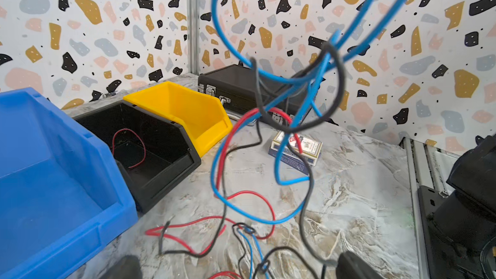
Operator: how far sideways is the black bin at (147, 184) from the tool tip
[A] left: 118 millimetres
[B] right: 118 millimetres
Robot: A
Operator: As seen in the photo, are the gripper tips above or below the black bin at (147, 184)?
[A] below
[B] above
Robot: A
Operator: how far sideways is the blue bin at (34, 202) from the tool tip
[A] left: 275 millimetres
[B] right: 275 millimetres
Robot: A
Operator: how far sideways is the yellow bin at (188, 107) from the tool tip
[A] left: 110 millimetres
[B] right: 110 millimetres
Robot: A
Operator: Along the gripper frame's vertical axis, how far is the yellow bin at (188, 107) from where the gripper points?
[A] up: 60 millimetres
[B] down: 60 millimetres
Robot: B
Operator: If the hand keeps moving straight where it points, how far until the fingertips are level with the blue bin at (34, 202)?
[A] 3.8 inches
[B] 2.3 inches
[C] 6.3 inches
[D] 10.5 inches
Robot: C
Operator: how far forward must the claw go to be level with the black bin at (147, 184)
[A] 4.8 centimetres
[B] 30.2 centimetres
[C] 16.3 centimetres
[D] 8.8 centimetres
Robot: C
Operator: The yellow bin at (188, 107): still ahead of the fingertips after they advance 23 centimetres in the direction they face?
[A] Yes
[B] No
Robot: A
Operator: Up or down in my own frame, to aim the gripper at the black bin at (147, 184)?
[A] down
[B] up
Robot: A
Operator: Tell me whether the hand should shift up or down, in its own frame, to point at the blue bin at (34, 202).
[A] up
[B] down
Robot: B
